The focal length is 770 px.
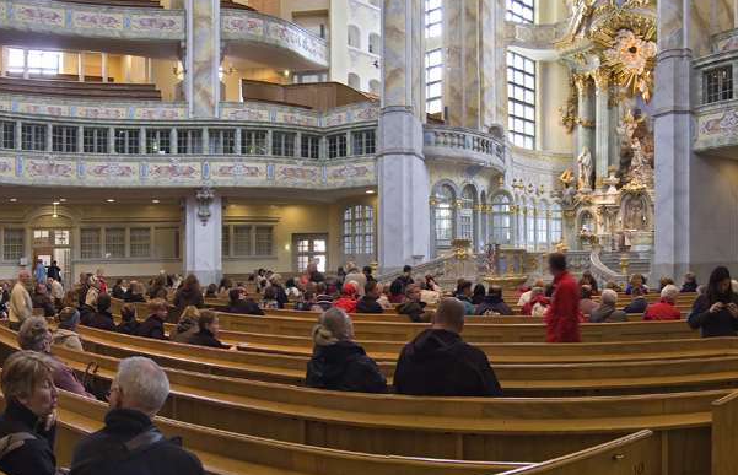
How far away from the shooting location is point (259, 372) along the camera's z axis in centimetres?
594

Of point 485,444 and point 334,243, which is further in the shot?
point 334,243

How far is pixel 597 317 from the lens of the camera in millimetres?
9285

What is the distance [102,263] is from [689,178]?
19.4 m

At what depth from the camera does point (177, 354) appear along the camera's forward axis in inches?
271

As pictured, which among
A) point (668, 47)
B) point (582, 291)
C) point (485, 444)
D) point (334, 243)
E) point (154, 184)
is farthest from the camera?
point (334, 243)

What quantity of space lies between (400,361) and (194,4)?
24306mm

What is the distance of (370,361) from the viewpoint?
196 inches

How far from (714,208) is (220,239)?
48.8 feet

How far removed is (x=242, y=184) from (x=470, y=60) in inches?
458

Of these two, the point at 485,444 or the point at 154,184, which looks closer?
the point at 485,444

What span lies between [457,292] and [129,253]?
62.2ft

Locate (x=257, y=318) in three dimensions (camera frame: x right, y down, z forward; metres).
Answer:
(-1.48, 1.06, 10.13)

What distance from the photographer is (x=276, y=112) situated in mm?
27085

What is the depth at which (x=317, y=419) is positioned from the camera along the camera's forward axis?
4369 millimetres

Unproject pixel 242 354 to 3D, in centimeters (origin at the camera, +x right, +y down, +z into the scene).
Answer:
(-108, 98, 653)

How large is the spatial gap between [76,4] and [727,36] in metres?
20.2

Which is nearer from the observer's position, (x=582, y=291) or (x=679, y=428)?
(x=679, y=428)

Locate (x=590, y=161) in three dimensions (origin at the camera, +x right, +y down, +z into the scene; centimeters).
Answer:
(927, -329, 3413)

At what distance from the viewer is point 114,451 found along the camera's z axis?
110 inches

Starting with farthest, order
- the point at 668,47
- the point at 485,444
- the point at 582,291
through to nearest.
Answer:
the point at 668,47 > the point at 582,291 > the point at 485,444

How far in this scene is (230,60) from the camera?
3242 cm

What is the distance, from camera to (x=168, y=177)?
25.1 meters
